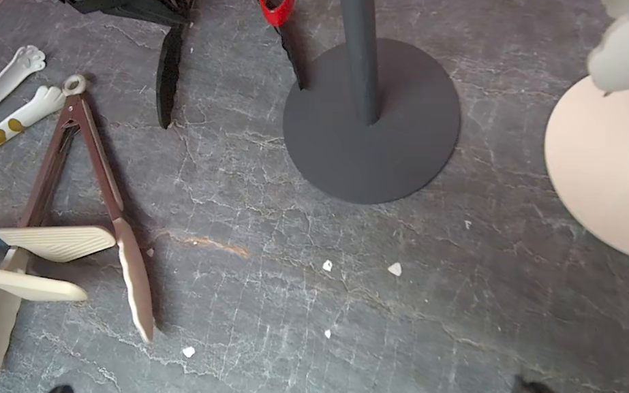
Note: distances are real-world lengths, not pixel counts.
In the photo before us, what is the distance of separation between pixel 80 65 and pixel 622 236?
480 millimetres

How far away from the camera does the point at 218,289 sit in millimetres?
351

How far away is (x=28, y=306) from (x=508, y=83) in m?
0.422

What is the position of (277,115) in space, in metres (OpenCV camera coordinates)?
(-0.033, -0.066, 0.389)

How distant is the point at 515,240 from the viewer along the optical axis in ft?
1.078

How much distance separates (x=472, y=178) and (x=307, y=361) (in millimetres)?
171

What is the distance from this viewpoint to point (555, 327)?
30.9 centimetres

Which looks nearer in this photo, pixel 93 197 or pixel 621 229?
pixel 621 229

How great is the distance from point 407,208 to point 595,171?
0.425ft

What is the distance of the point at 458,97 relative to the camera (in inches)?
14.51

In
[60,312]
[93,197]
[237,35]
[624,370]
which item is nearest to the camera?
[624,370]

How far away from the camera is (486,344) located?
1.025ft

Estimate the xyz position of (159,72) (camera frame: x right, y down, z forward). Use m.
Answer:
(-0.140, -0.105, 0.399)

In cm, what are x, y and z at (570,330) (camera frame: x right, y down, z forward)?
(16.1, 7.7, 30.7)

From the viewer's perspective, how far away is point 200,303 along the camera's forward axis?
0.350 metres

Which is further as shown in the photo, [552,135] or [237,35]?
[237,35]

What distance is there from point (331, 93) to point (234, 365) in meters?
0.210

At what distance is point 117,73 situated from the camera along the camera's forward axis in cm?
43.2

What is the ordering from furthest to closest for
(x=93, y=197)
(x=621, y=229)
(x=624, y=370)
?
1. (x=93, y=197)
2. (x=621, y=229)
3. (x=624, y=370)

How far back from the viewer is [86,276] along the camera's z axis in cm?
37.3

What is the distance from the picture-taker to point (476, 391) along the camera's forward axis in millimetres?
305

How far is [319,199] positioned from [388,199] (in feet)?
0.172

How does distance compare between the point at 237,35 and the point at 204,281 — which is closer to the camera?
the point at 204,281
